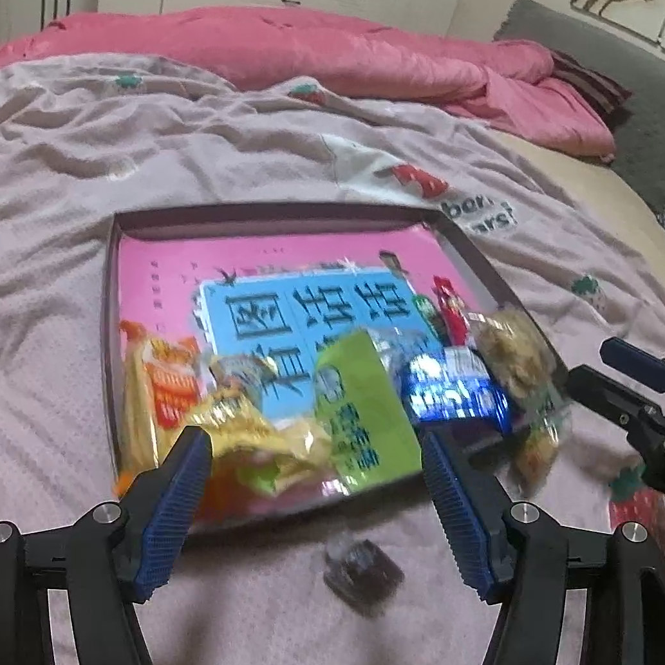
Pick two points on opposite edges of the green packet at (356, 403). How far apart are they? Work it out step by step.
Physical size ≈ 7.7 cm
Edge pixels: (334, 343), (386, 482)
Apparent size = √((386 − 334)² + (482 − 343)²) = 148 px
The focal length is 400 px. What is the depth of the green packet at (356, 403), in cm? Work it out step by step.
Depth = focal length × physical size / apparent size = 400 × 7.7 / 148 = 20.8 cm
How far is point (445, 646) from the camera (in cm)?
14.8
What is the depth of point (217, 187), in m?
0.341
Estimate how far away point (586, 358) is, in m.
0.315
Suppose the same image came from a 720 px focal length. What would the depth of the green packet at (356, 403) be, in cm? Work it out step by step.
Depth = focal length × physical size / apparent size = 720 × 7.7 / 148 = 37.5 cm
